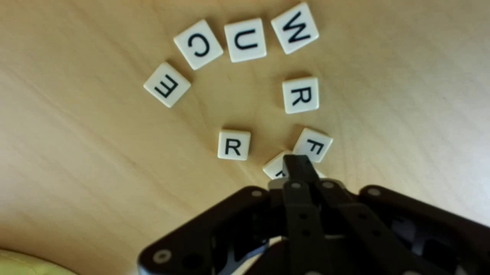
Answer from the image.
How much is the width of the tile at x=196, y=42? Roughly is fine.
About 2 cm across.
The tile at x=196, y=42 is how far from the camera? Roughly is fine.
14 cm from the camera.
